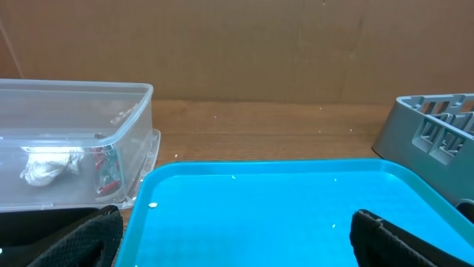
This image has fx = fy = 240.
What's the camera's distance to the teal tray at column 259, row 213? Roughly is fine.

Approximately 12 inches

Test item: indicate whether the teal tray is located left or right of the gripper.

Right

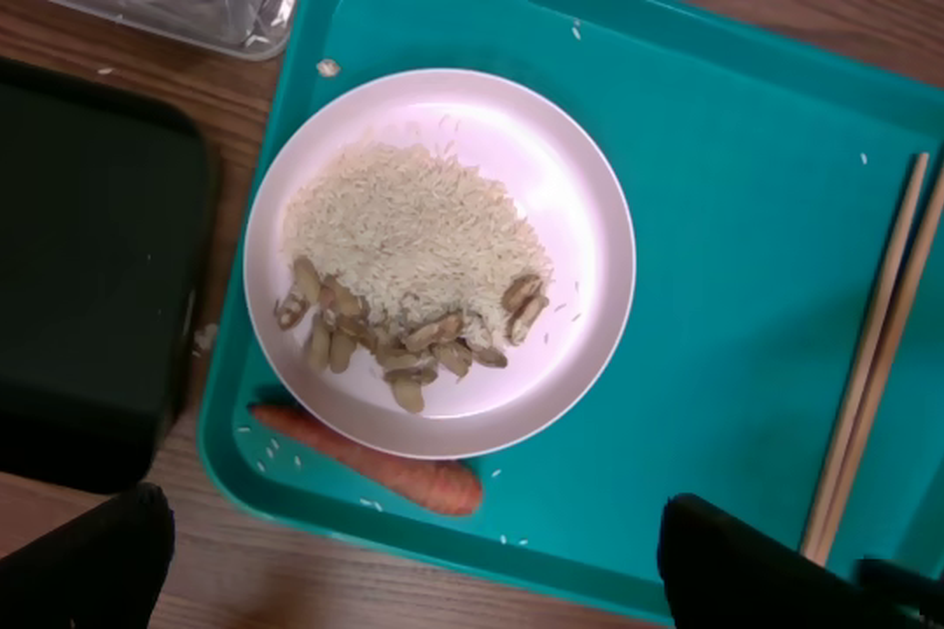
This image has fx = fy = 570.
What's the camera's distance to the carrot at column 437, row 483? Roughly is fine.

Approximately 11 inches

Test item: indicate whether the carrot is located left or right of the gripper.

Right

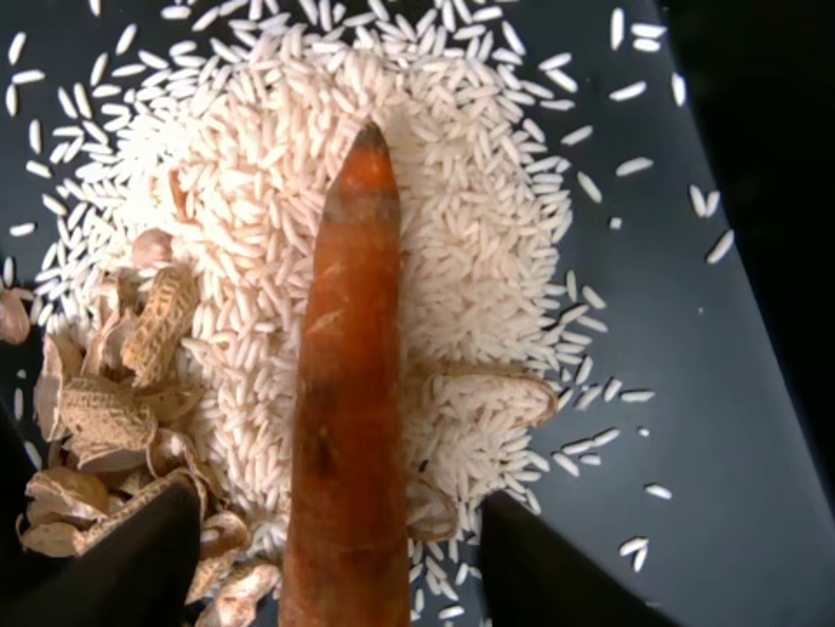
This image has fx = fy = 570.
What's the camera's distance to the carrot? Roughly is fine.

Approximately 4 inches

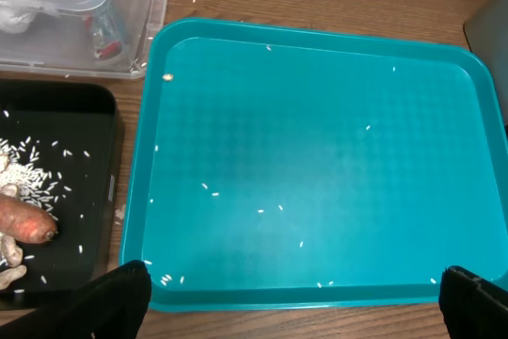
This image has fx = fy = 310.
What's the camera's distance to the teal tray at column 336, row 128? Roughly is fine.

Approximately 14 inches

